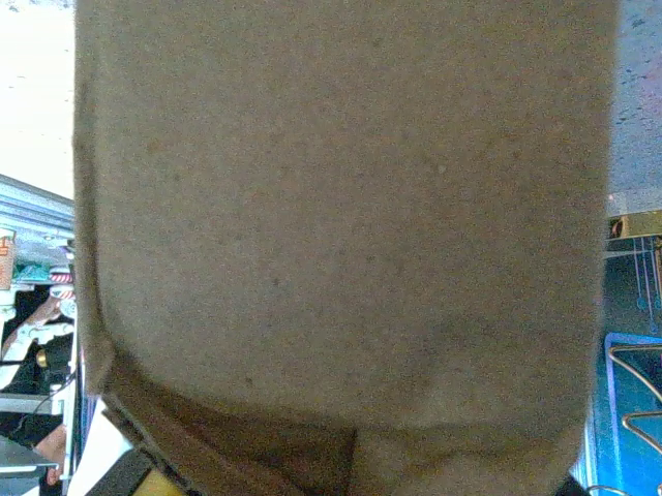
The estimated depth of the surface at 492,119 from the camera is 2.3 inches.
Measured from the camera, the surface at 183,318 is 2.6 inches away.
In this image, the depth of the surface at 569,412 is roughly 2.4 inches.
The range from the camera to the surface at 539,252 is 2.4 inches.
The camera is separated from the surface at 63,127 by 6.7 inches.
